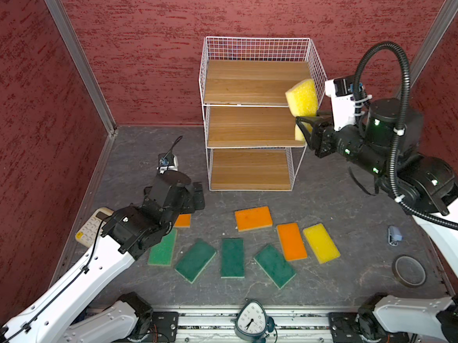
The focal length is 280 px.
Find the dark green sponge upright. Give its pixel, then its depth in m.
(232, 249), 0.886 m
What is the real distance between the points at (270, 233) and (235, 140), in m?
0.33
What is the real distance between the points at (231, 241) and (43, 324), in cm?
56.4
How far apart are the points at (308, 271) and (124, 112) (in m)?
0.96
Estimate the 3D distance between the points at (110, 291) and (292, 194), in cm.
65.9
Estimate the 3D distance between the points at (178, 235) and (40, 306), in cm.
52.8
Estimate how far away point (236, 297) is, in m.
0.81
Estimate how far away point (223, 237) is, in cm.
92.6
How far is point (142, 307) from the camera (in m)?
0.67
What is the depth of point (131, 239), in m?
0.47
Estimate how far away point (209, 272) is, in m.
0.85
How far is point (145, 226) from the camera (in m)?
0.49
